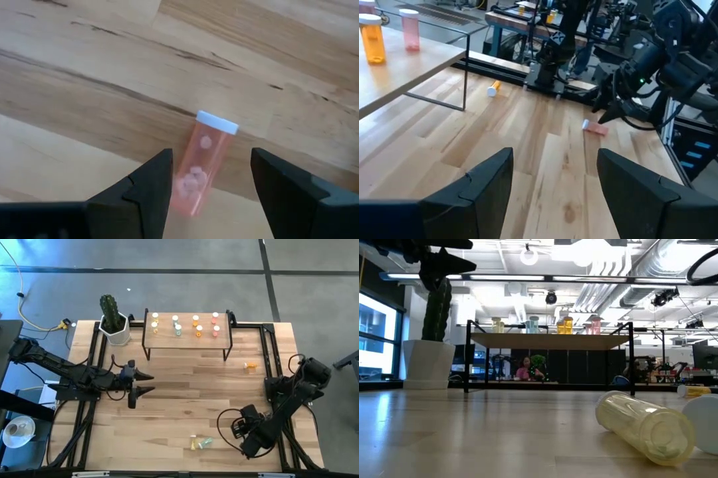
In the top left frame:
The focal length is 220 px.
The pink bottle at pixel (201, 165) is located 0.042 m from the end effector's fingertips.
